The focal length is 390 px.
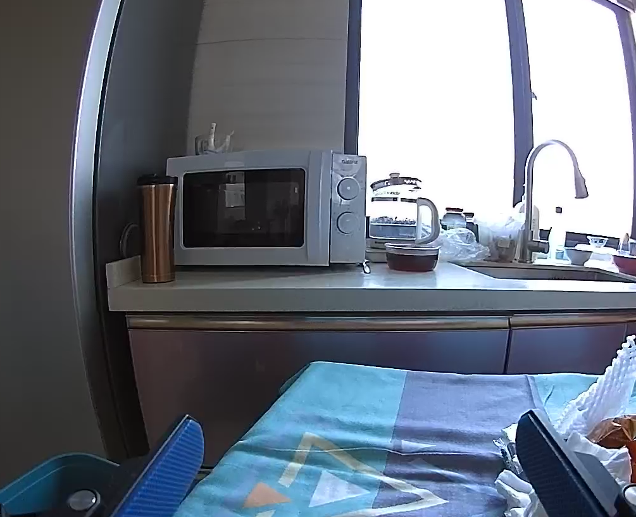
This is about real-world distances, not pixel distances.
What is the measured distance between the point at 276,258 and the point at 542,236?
95.6 centimetres

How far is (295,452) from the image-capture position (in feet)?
0.995

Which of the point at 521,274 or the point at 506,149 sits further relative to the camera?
the point at 506,149

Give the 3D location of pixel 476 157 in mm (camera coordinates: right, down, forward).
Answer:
(575, -386, 1329)

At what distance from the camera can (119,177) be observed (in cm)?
70.5

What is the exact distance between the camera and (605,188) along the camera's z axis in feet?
4.468

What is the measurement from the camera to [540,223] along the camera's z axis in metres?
1.207

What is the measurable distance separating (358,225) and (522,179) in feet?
2.798

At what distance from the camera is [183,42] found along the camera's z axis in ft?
3.226

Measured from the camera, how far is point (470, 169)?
1334 mm

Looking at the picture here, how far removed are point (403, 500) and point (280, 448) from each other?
11.9cm

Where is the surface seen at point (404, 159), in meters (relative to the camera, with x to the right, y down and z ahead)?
(0.296, -0.354, 1.328)

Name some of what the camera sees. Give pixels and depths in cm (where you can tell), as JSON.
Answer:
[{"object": "tall grey fridge", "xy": [8, 181]}, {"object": "counter", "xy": [419, 292], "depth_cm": 65.5}, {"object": "kettle", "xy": [404, 212], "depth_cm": 108.3}, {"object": "teal bin", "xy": [52, 475], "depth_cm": 31.5}, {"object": "copper tumbler", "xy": [158, 230], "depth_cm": 69.0}, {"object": "sink tap", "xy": [528, 211], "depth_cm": 113.8}]

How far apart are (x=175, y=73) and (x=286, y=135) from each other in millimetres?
401

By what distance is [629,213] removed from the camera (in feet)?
4.512

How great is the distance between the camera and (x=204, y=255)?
833 millimetres

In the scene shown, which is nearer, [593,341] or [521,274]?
[593,341]

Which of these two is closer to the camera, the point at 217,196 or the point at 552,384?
the point at 552,384
